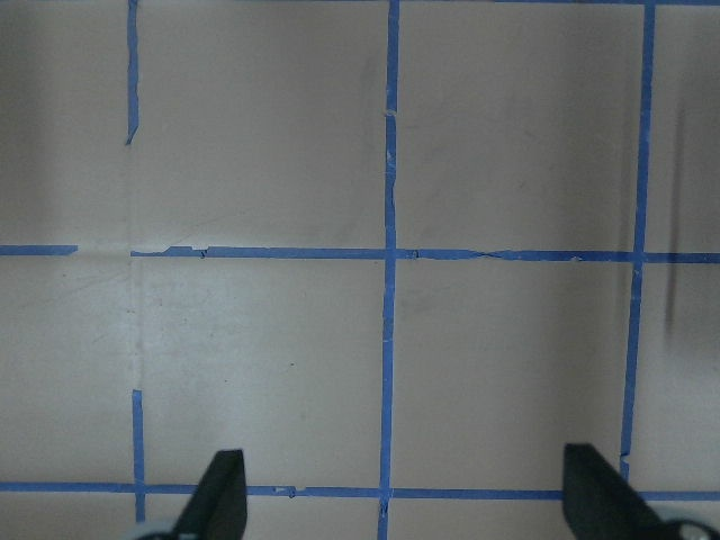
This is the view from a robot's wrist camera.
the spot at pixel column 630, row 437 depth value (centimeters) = 51.7
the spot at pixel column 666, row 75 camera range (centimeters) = 48.5
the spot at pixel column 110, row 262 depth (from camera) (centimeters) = 50.5
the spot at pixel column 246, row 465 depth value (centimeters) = 52.2
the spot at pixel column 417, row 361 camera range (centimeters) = 51.1
